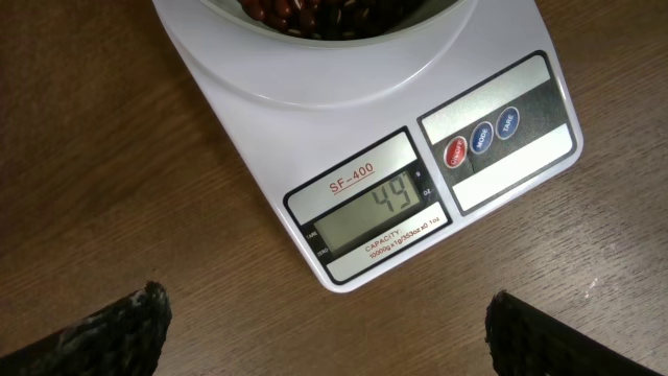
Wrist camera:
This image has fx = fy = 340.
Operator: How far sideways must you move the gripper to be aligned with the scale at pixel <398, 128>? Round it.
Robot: right 3 centimetres
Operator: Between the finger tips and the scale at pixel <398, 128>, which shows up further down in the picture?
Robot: the finger tips
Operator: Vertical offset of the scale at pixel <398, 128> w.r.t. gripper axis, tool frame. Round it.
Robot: up 3 centimetres
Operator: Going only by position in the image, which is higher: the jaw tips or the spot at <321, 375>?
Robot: the jaw tips
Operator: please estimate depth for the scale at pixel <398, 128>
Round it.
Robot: around 16 centimetres
